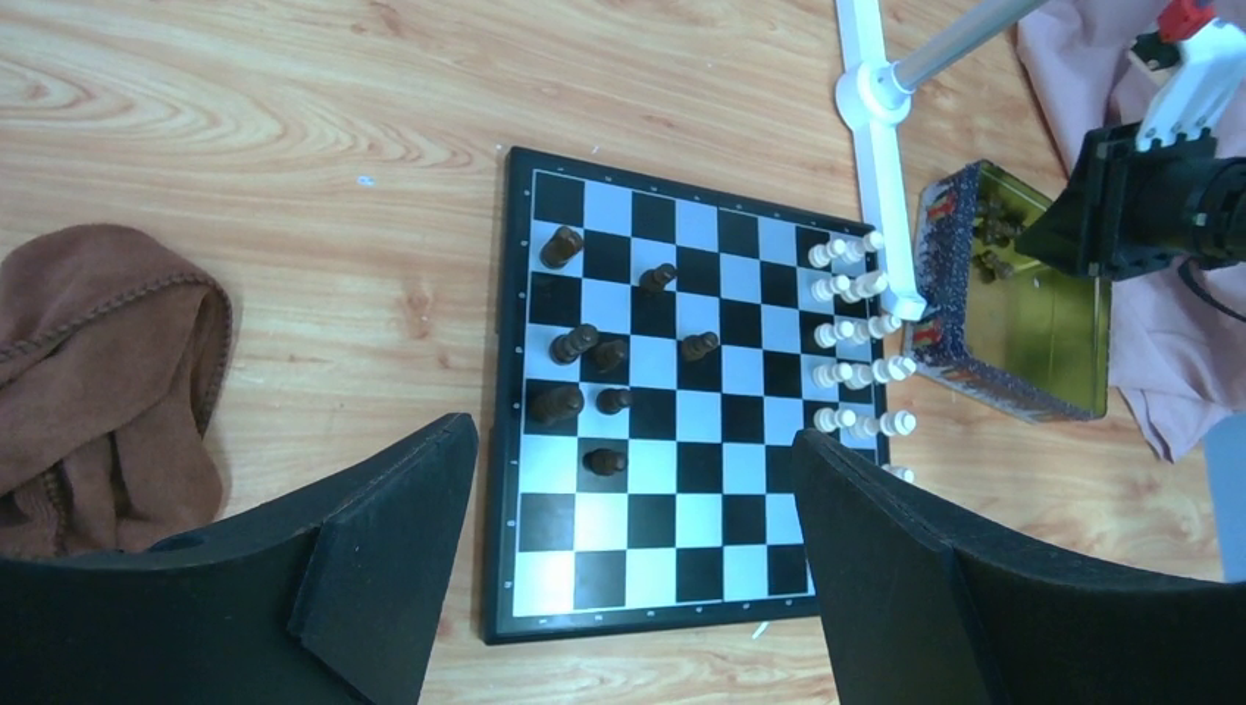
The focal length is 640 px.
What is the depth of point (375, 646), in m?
0.095
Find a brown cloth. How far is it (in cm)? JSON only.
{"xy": [115, 312], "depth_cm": 26.3}
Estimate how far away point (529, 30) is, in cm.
41.4
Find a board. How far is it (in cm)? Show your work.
Position in the image: (656, 547)
Edges: (675, 628), (701, 188)
Apparent span = √((701 − 675)² + (628 − 188)²) = 441 px
True span ≈ 27.9 cm
Depth = focal length × true span ÷ apparent span = 640 × 27.9 ÷ 441 = 40.5 cm
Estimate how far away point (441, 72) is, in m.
0.385
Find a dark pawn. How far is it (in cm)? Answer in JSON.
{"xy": [569, 345], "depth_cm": 33.9}
